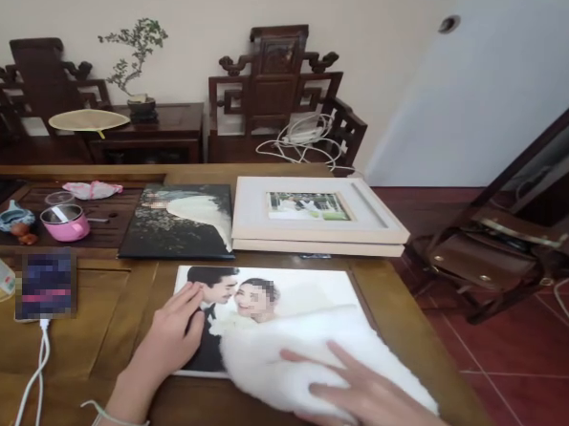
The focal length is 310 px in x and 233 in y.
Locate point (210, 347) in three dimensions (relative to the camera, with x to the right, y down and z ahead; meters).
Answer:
(-0.085, 0.215, 0.344)

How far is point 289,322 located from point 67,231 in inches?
18.01

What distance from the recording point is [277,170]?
833 millimetres

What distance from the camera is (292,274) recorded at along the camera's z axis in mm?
475

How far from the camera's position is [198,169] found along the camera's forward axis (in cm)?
80.9

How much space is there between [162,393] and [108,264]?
0.901 feet

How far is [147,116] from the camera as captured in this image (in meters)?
1.195

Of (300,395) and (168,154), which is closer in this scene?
(300,395)

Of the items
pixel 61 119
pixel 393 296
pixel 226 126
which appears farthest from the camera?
pixel 226 126

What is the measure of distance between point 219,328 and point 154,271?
0.558 feet

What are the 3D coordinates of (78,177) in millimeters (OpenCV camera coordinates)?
(-551, -139, 736)

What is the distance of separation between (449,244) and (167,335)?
1006mm

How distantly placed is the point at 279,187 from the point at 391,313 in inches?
14.47

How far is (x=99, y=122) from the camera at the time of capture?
3.511 ft

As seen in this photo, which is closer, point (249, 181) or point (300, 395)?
point (300, 395)

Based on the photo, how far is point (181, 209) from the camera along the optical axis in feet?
1.952

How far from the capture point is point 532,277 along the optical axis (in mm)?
1168

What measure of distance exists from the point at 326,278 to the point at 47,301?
0.402m

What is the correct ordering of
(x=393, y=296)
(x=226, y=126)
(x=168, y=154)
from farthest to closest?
(x=226, y=126) → (x=168, y=154) → (x=393, y=296)

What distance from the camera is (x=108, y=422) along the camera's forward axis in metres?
0.228

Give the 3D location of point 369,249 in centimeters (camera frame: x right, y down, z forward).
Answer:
(12.5, 7.8, 53.6)

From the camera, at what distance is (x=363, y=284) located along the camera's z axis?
20.13 inches
